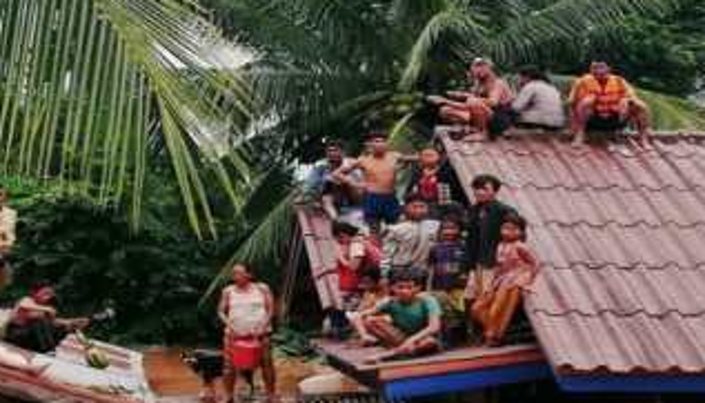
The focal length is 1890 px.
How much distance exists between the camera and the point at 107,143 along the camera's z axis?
5479 mm

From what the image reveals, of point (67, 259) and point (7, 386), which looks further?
point (67, 259)

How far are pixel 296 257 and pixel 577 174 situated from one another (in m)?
4.99

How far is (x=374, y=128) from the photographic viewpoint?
74.0 feet

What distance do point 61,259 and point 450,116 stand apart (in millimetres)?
8504

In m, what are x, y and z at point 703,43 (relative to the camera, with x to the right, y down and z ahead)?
(4.44, -2.00, 23.79)

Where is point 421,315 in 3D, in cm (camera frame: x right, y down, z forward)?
(50, 83, 1379)

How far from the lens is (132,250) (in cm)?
2343

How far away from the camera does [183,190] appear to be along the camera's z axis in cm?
546

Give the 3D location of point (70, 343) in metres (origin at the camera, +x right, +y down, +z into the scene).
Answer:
(-2.40, 1.21, 16.25)

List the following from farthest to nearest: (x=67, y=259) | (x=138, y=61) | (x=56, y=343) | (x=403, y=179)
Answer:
(x=67, y=259) → (x=403, y=179) → (x=56, y=343) → (x=138, y=61)

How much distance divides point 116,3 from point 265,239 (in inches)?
626

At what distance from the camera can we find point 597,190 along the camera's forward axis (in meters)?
15.0

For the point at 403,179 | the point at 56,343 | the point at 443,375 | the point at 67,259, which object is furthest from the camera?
the point at 67,259

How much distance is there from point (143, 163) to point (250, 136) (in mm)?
17438

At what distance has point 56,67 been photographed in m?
5.59

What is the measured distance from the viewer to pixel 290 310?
22.0m

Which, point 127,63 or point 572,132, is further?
point 572,132

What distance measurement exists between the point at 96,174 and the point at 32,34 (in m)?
13.6

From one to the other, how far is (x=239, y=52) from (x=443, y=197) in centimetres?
702

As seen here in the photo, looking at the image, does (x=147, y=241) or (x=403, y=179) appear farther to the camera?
(x=147, y=241)

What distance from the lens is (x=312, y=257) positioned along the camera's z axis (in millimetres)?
16822

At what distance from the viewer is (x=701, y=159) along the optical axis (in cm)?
1595
